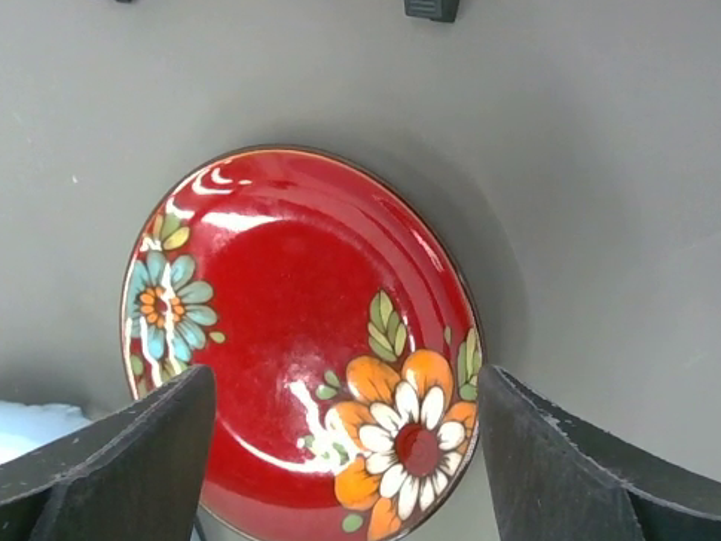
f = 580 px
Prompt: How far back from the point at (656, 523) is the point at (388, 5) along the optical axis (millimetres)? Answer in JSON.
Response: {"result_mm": 147}

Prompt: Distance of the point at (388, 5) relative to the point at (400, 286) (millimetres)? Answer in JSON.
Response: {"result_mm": 99}

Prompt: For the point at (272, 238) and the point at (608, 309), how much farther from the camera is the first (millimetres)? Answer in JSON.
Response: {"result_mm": 35}

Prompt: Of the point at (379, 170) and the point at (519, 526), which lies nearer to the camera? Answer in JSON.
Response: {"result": "point at (519, 526)"}

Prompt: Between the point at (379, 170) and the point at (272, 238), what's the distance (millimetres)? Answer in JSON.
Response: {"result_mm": 48}

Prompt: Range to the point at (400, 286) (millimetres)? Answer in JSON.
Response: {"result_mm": 204}

